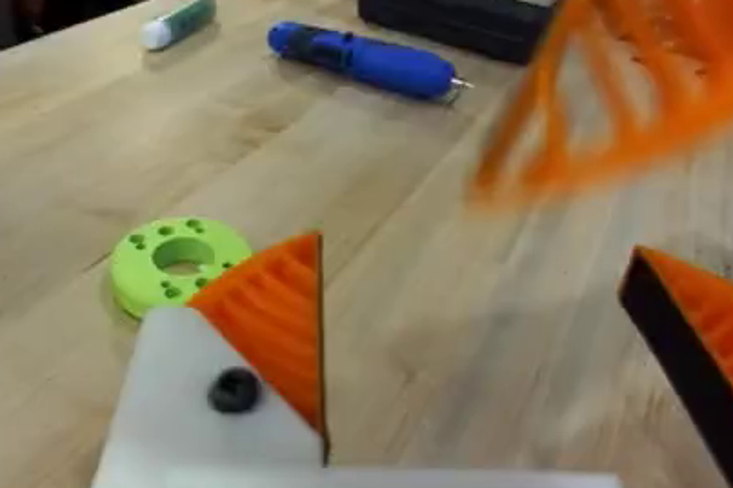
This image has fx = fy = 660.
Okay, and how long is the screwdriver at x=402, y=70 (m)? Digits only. 0.224
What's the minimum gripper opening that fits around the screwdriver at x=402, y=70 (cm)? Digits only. 4.3
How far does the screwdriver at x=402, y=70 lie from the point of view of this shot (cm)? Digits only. 65.8
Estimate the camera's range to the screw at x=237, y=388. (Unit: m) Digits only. 0.125
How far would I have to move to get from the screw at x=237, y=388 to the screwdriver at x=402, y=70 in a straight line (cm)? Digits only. 57.5
